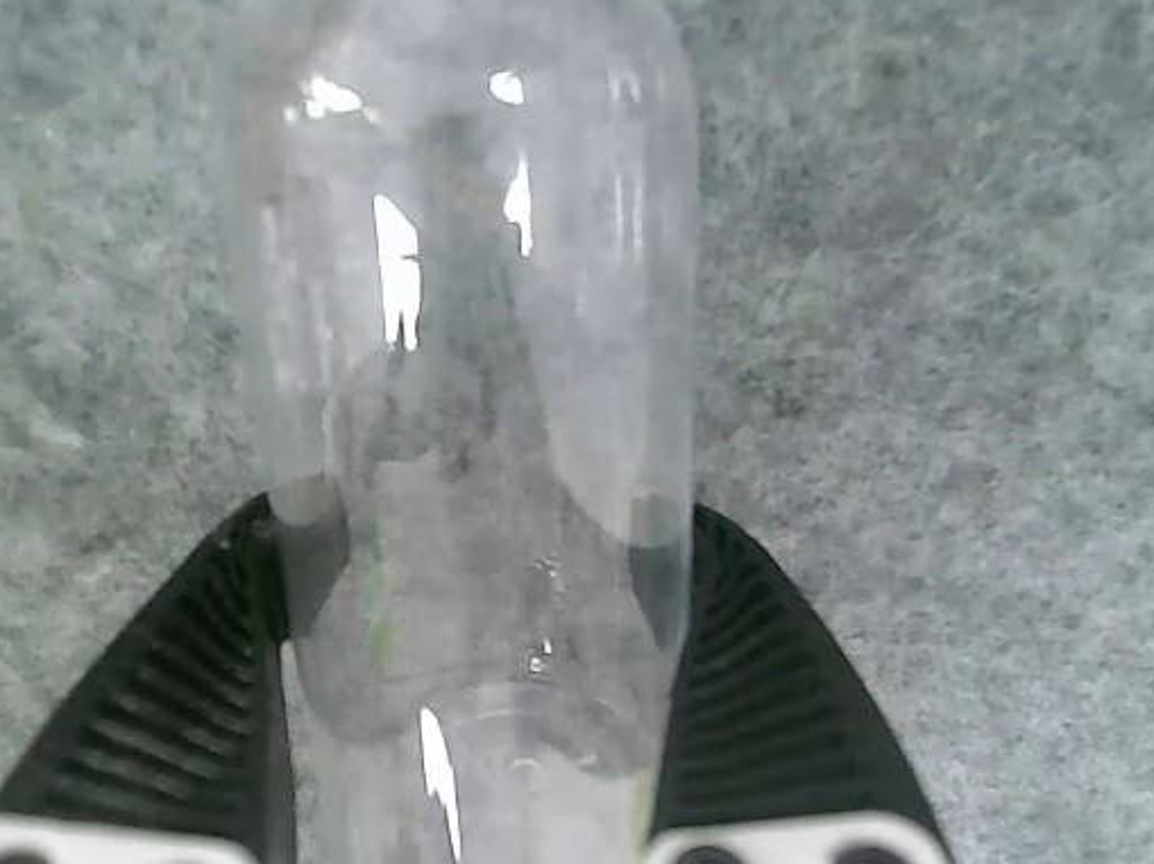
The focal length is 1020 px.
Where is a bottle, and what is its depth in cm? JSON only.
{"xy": [461, 123], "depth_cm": 10.3}
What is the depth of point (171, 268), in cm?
11.5
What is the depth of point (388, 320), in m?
0.11
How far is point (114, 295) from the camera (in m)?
0.12
